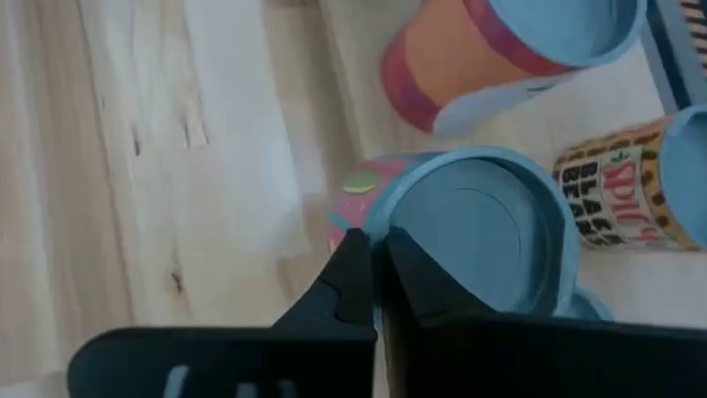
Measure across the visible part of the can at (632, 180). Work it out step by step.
Physical size ≈ 5.5 cm
Edges: (632, 127), (632, 247)
Size in the image = 247 - 127 = 120 px
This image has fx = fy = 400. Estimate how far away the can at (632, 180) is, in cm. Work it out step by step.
Distance from the camera = focal length * physical size / size in the image = 400 * 5.5 / 120 = 18.3 cm
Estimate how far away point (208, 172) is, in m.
0.218
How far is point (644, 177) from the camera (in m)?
0.167
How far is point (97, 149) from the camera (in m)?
0.207
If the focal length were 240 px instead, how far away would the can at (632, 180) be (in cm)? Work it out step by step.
Distance from the camera = focal length * physical size / size in the image = 240 * 5.5 / 120 = 11.0 cm
